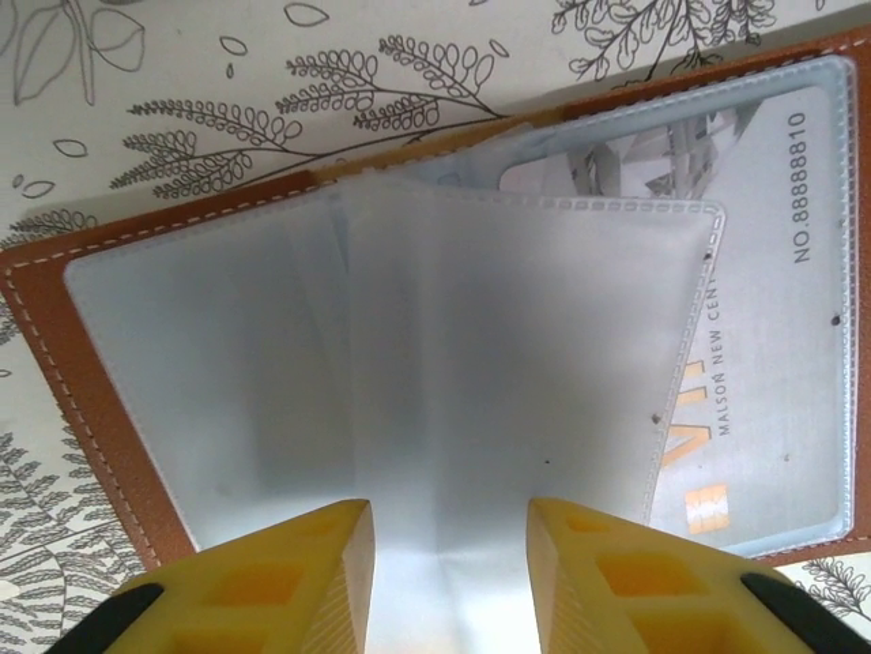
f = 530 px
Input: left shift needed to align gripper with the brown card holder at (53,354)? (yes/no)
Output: yes
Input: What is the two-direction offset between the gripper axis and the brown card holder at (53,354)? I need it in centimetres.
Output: 7.9 centimetres left, 2.1 centimetres up
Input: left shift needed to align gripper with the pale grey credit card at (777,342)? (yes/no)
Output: no
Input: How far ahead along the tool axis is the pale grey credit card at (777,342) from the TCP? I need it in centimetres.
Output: 2.1 centimetres
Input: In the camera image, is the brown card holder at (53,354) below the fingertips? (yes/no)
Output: no
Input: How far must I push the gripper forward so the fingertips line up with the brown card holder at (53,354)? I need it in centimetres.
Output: 2.2 centimetres
